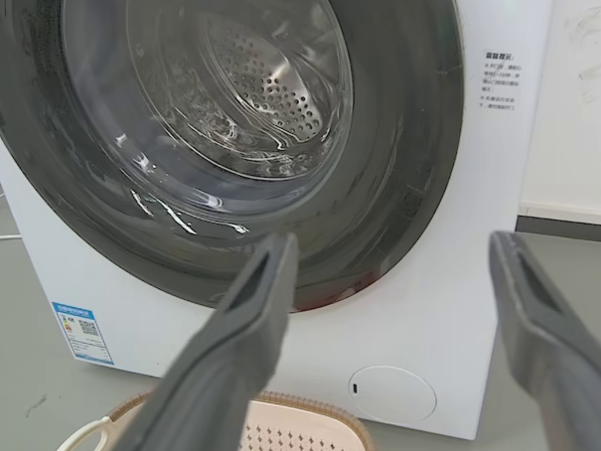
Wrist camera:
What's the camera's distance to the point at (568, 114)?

88.8 centimeters.

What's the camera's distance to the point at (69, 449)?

51.4 centimeters.

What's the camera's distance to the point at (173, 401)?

7.5 centimeters.

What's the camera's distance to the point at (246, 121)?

54.8 centimeters.

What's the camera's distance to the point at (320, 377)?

64.6 centimeters.

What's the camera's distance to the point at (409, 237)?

43.0 centimeters.

